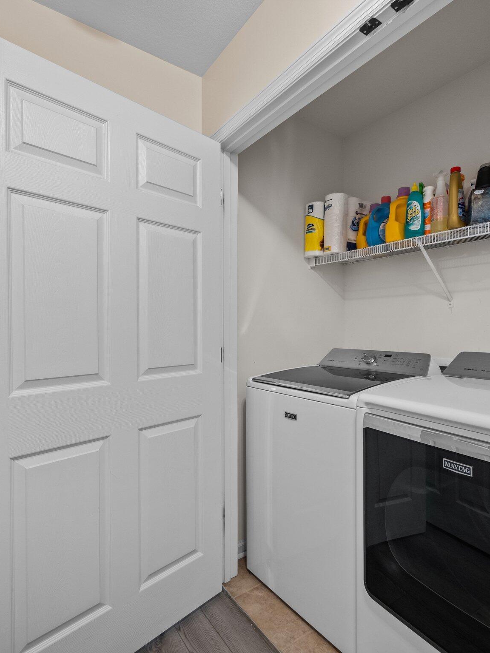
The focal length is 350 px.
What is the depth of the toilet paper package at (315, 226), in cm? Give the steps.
Edges: (315, 201), (313, 256)
Real size ≈ 31.2 cm
Size in the image = √((315 − 313)² + (256 − 201)²) = 55 px
Distance from the camera = focal length × real size / size in the image = 350 × 31.2 / 55 = 198.5 cm
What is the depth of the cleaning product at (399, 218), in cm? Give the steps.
Edges: (400, 187), (393, 241)
Real size ≈ 27.6 cm
Size in the image = √((400 − 393)² + (241 − 187)²) = 54 px
Distance from the camera = focal length × real size / size in the image = 350 × 27.6 / 54 = 178.9 cm
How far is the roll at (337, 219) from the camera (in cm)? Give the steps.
Edges: (335, 192), (334, 252)
Real size ≈ 34.3 cm
Size in the image = √((335 − 334)² + (252 − 192)²) = 60 px
Distance from the camera = focal length × real size / size in the image = 350 × 34.3 / 60 = 200.1 cm
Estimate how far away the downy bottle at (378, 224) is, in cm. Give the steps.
Edges: (382, 196), (375, 245)
Real size ≈ 26.3 cm
Size in the image = √((382 − 375)² + (245 − 196)²) = 49 px
Distance from the camera = focal length × real size / size in the image = 350 × 26.3 / 49 = 187.9 cm
